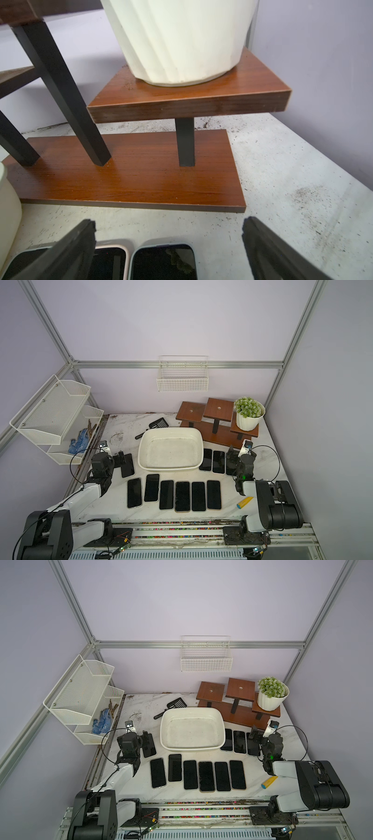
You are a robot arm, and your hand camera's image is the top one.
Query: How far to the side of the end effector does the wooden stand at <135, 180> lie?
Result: To be in line with the wooden stand at <135, 180>, the fingertips should slide 53 millimeters to the left.
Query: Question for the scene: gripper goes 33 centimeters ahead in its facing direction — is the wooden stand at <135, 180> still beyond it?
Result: No.
